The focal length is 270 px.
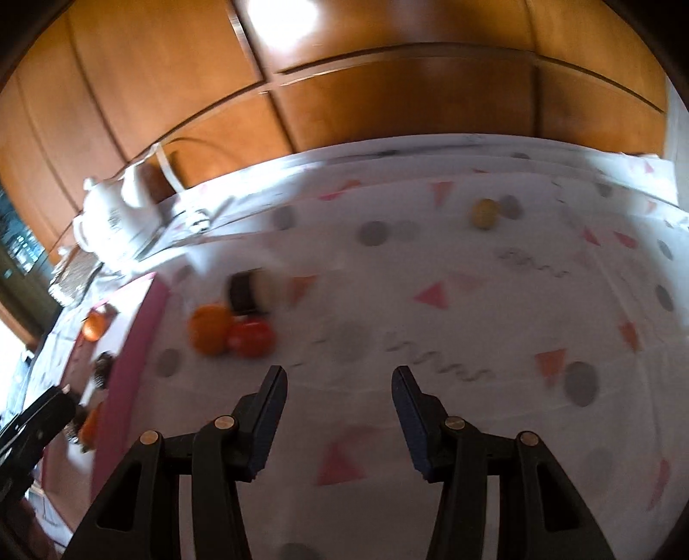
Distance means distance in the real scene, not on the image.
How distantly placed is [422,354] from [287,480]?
10.7cm

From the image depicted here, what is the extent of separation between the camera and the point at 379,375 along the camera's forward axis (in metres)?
0.150

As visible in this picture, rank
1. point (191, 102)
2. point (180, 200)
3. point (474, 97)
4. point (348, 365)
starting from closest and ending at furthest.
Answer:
1. point (348, 365)
2. point (474, 97)
3. point (191, 102)
4. point (180, 200)

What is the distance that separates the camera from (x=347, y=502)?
0.105m

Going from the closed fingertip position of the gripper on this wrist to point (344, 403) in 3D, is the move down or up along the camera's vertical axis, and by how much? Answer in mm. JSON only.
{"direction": "down", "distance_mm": 22}

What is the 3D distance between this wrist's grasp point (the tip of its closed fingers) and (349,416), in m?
0.029

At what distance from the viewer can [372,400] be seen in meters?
0.141

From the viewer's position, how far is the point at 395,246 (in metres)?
0.214

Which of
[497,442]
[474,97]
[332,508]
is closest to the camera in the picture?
[497,442]

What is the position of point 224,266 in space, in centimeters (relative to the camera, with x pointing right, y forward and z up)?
(-11.8, 25.3, 3.6)

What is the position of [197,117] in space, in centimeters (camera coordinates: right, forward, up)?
(-23.8, 32.0, 30.8)

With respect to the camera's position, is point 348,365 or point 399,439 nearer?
point 399,439

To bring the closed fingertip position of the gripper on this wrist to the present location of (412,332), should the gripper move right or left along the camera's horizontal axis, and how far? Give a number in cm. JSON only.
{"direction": "right", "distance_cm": 4.6}

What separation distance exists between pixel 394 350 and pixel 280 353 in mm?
77

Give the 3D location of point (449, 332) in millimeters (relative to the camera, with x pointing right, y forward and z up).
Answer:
(69, 155, -19)

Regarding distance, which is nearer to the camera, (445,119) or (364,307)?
(364,307)

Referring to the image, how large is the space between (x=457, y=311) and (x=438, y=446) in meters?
0.112

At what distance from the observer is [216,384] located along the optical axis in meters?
0.169

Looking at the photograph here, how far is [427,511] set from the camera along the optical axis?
9.3 centimetres

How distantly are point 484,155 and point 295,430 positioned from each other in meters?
0.363

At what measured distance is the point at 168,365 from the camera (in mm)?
190

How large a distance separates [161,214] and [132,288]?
10.68 inches

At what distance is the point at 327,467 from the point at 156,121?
0.567 meters

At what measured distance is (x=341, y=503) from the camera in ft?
0.346

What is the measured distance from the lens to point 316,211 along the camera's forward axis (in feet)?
0.830

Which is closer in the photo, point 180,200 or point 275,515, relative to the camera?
point 275,515

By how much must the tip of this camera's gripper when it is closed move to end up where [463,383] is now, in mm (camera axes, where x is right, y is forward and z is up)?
(69, 3, -9)
